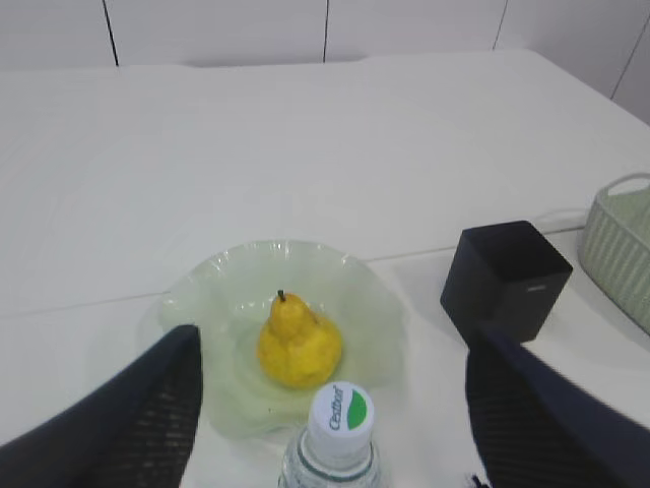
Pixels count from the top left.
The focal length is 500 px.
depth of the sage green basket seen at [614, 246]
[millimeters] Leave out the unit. 537
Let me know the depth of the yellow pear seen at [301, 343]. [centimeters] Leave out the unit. 41.4
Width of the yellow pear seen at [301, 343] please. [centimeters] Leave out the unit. 7.1
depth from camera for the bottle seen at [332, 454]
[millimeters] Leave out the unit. 256
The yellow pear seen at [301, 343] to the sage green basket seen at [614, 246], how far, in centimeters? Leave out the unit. 35.9
